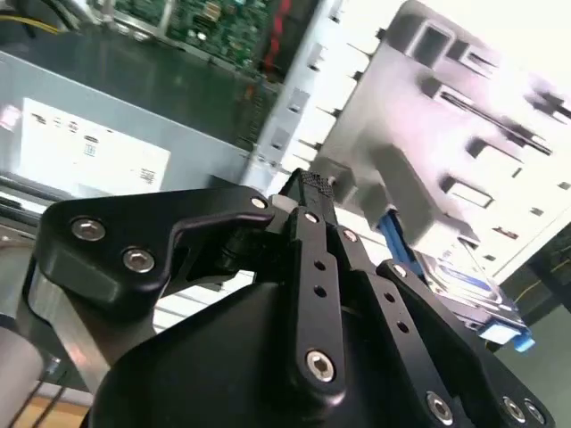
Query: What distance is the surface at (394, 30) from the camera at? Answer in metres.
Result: 0.306 m.
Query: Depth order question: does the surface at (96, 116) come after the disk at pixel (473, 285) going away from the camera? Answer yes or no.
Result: No.
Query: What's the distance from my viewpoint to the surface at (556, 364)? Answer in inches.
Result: 62.9 in.
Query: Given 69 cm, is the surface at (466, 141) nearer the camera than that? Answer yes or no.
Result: Yes.
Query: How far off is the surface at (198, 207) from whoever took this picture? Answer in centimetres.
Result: 9.5 cm.
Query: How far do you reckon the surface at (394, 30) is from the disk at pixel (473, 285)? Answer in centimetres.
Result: 23.4 cm.
